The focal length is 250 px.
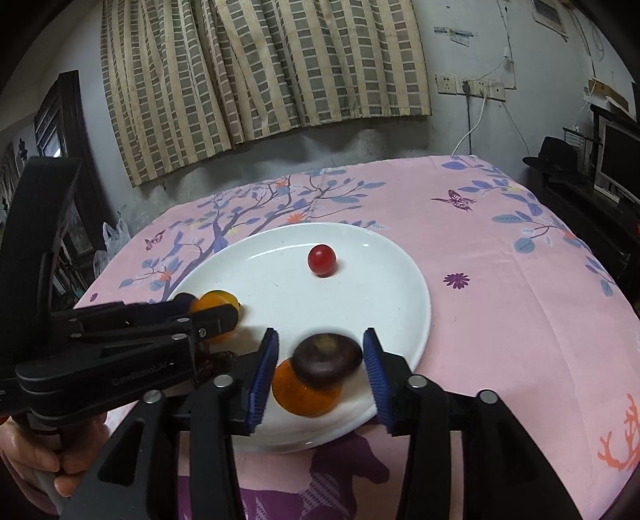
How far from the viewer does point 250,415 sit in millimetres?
63

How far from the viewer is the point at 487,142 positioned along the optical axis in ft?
2.52

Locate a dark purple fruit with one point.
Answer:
[326, 360]

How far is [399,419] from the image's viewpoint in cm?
6.1

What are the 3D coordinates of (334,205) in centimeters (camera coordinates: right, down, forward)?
(2.1, -10.9, 39.0)

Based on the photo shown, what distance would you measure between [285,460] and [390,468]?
0.218ft

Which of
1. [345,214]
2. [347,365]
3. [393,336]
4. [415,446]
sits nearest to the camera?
[415,446]

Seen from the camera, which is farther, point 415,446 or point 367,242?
point 367,242

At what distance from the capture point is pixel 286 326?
0.710ft

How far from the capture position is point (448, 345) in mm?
165

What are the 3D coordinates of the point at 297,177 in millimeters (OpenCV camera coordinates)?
(-55, -213, 521)

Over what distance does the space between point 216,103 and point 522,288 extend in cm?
97.6

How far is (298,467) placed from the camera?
120mm

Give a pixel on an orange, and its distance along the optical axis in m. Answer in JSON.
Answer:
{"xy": [304, 394], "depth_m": 0.128}

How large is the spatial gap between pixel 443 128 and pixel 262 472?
1.12 meters

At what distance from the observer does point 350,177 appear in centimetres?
47.9

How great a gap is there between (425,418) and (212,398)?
0.205 feet

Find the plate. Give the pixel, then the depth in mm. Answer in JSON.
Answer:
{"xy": [380, 288], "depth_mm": 224}

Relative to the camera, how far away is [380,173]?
0.47 meters

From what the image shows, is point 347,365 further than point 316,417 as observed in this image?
No
